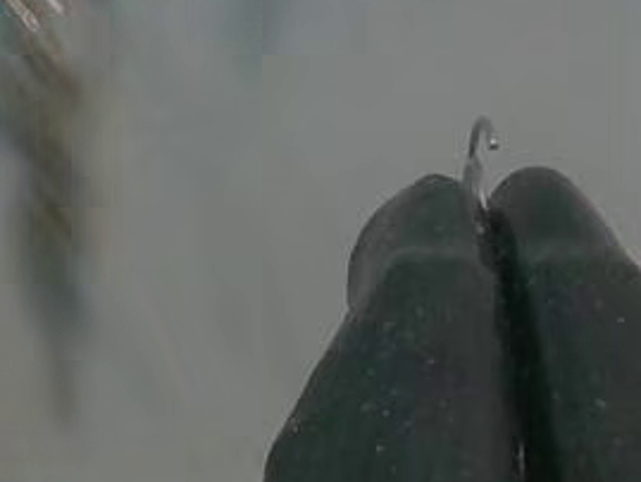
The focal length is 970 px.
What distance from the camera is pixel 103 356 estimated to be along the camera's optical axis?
202mm

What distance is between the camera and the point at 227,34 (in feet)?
0.542

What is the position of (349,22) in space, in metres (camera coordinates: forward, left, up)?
(0.156, -0.005, 0.036)

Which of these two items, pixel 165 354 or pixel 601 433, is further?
pixel 165 354

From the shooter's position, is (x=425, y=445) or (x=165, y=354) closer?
(x=425, y=445)

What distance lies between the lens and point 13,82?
0.614 feet

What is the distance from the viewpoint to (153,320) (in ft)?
0.635

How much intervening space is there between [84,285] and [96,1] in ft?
0.187

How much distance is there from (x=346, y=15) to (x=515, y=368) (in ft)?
0.323

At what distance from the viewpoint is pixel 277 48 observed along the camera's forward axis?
0.162 m

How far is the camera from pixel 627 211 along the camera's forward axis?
0.494ft

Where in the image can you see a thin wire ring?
(480, 141)

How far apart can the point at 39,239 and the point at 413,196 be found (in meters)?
0.124

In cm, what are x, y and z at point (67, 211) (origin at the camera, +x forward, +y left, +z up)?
(19.3, 4.9, 0.6)

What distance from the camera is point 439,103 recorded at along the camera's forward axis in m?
0.155

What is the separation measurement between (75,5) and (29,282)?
0.060 metres

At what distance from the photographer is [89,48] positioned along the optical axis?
17.7 centimetres
